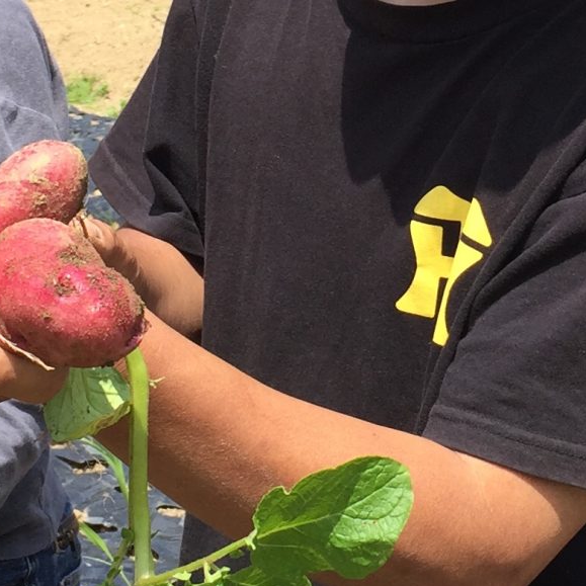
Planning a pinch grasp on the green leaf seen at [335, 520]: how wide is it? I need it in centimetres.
Just about 5.4 cm.

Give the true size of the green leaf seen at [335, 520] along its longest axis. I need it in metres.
Best guess, 0.083 m.

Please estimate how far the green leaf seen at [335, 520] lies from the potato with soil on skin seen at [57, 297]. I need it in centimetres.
Just about 18.0 cm.

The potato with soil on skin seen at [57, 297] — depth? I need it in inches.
That's 35.5 in.

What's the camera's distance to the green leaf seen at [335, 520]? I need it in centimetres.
Close to 85.3 cm.

